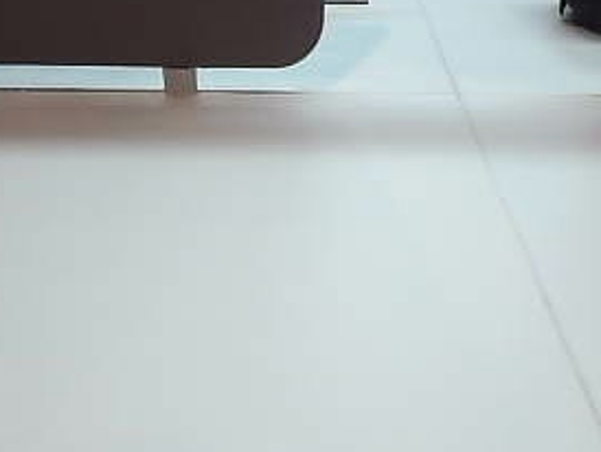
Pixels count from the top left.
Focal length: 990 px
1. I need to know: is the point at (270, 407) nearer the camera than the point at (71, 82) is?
yes
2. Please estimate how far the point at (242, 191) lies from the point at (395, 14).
16.8 inches
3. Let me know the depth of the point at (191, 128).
26.2 inches
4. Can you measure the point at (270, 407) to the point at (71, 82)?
16.9 inches
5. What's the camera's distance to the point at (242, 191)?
22.6 inches
